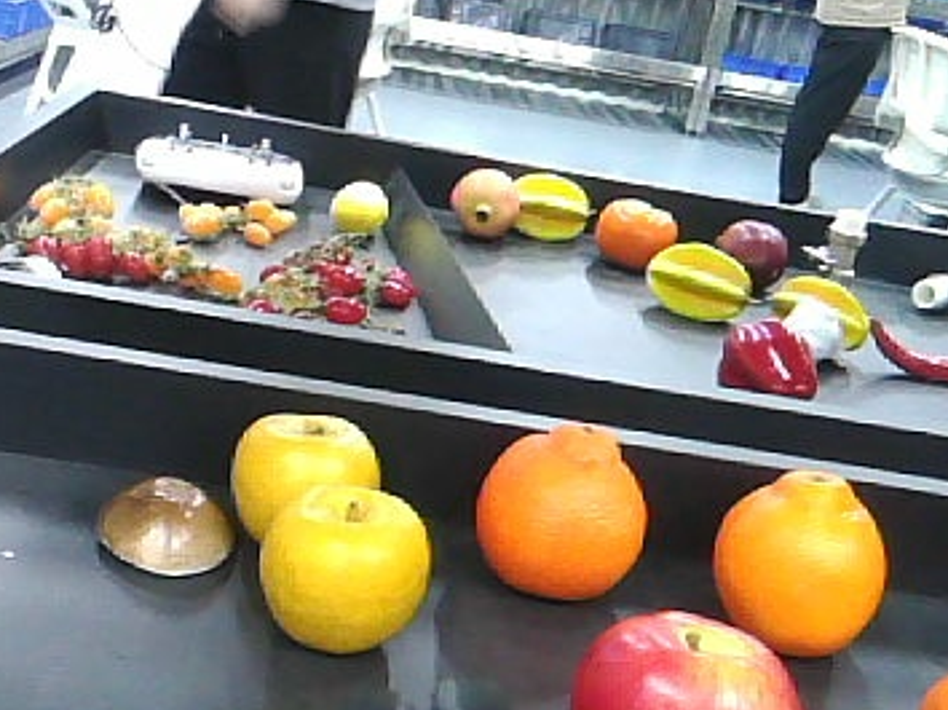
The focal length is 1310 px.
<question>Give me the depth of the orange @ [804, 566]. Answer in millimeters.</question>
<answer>~700 mm</answer>
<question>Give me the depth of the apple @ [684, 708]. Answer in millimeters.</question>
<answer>~531 mm</answer>
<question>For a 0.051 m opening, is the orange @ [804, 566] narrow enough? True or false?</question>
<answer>false</answer>
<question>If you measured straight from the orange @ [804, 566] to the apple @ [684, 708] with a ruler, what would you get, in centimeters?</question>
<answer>~20.1 cm</answer>
